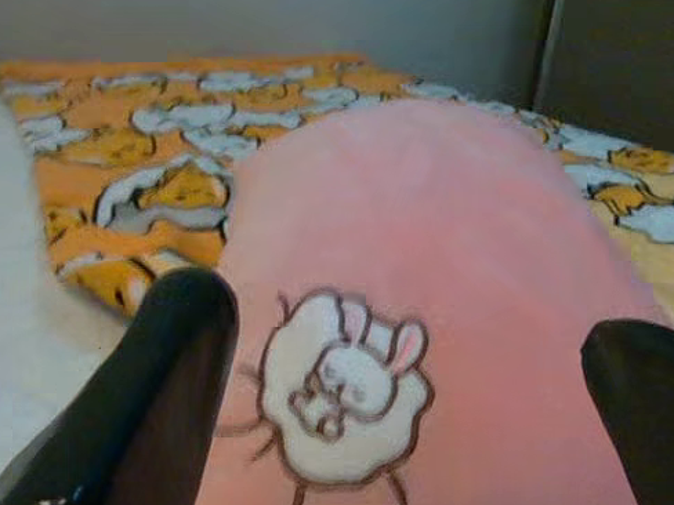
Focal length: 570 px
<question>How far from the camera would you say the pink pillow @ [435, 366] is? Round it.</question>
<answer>21 centimeters</answer>
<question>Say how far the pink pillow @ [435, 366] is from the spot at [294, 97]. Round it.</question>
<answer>88 centimeters</answer>
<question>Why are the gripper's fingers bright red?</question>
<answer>They aren't red; they're black.</answer>
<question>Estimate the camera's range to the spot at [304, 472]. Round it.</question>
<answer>20 centimeters</answer>
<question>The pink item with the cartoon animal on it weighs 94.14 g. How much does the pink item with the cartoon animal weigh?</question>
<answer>94.14 g</answer>
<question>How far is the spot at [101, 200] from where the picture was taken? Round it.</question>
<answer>61 centimeters</answer>
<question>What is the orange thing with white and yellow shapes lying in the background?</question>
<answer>It is a piece of patterned fabric that looks like a blanket or bedding.</answer>
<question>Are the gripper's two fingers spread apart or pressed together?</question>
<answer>Spread apart</answer>
